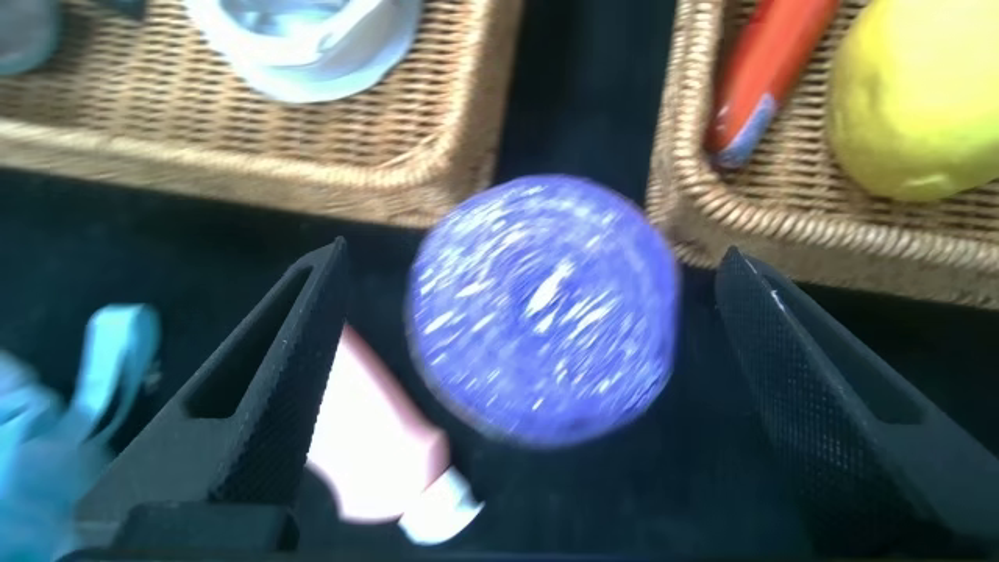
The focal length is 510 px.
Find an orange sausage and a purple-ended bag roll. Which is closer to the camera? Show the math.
Orange sausage: at (785, 30), depth ≈ 19.6 cm
Purple-ended bag roll: at (547, 291), depth ≈ 11.6 cm
Depths: 11.6 < 19.6
Closer to the camera: purple-ended bag roll
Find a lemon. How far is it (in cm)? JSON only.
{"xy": [913, 88], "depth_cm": 16.1}
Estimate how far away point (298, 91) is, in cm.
23.9
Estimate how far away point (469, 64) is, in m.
0.172
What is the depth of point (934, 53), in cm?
15.9
